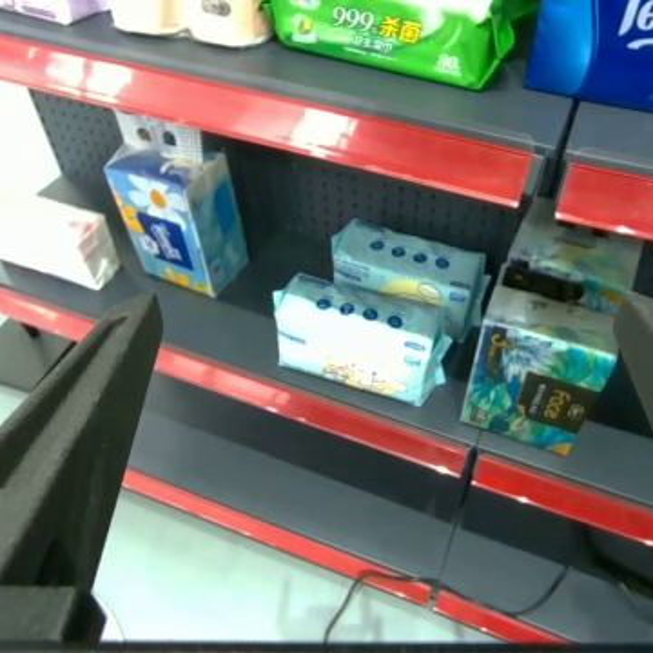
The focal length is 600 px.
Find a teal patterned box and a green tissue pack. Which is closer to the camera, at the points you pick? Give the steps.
Teal patterned box: at (548, 347), depth ≈ 57.6 cm
Green tissue pack: at (434, 38), depth ≈ 44.8 cm
Compare the depths: 44.8 < 57.6
Closer to the camera: green tissue pack
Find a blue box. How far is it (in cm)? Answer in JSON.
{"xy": [173, 193], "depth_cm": 73.1}
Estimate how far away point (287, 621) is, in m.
1.019
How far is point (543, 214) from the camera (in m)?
0.688
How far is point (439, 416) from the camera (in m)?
0.720
